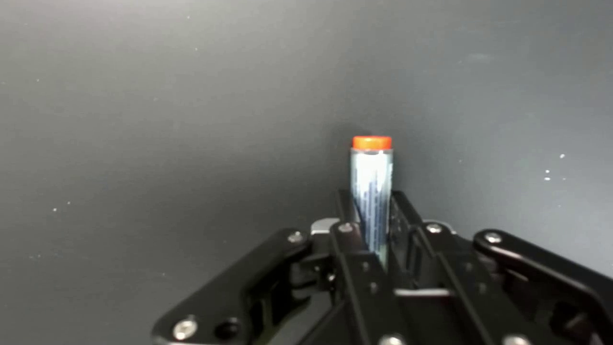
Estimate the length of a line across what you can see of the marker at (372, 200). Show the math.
Physical size ≈ 1.6 cm
Edge pixels: (354, 200), (389, 201)
Size in pixels = √((389 - 354)² + (201 - 200)²) = 35 px
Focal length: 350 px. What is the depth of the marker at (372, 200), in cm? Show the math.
Depth = focal length · physical size / size in pixels = 350 · 1.6 / 35 = 16.0 cm
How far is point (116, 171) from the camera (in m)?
0.17
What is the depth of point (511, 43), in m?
0.17
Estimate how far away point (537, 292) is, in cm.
10.8
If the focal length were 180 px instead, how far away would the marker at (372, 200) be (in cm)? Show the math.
Depth = focal length · physical size / size in pixels = 180 · 1.6 / 35 = 8.2 cm
